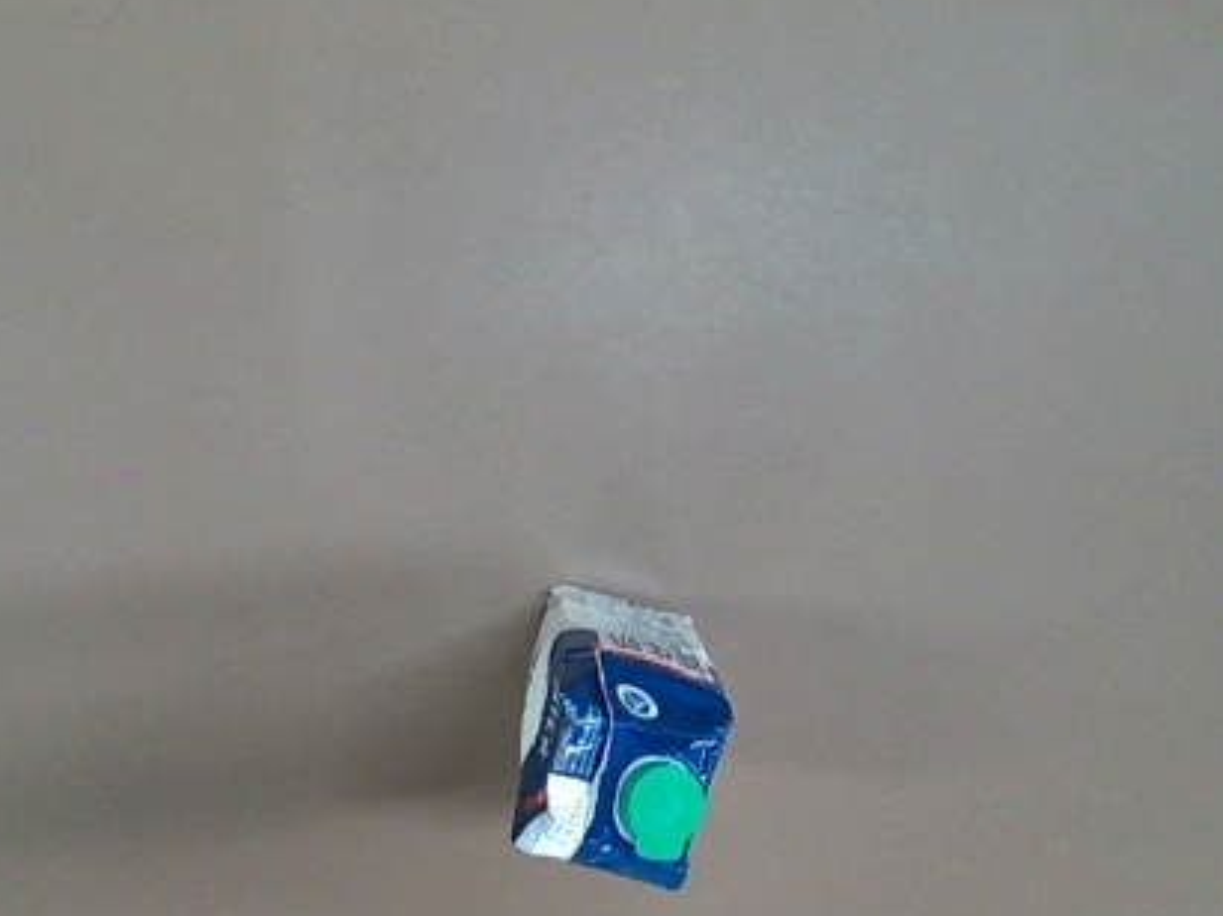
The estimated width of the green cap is 0.033 m.
